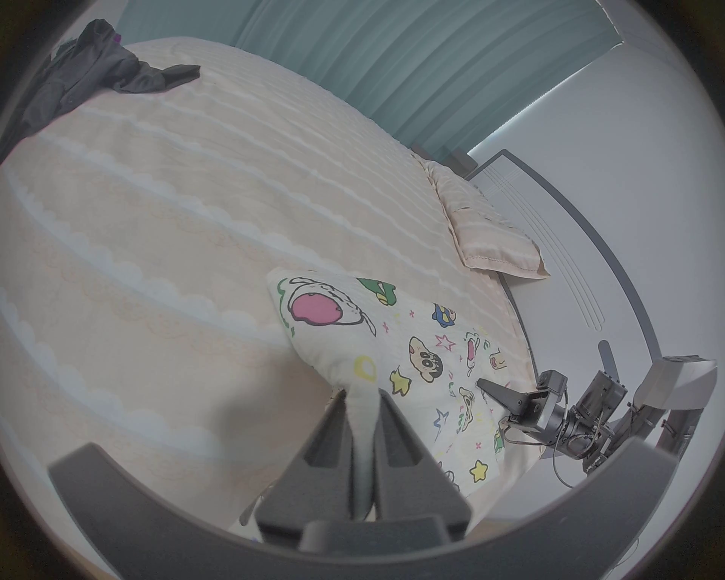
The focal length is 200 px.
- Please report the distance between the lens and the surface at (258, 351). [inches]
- I'd say 4.6 in.
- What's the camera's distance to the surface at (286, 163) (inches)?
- Maybe 8.6 in.
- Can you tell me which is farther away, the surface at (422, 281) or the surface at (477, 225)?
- The surface at (477, 225), by depth.
